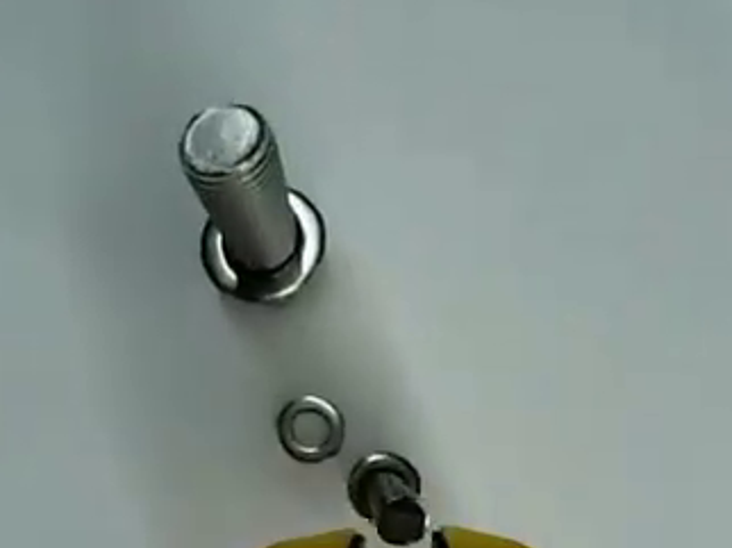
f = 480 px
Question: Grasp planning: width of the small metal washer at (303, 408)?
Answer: Approx. 2.0 cm

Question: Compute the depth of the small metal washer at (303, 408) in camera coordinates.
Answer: Approx. 13.9 cm

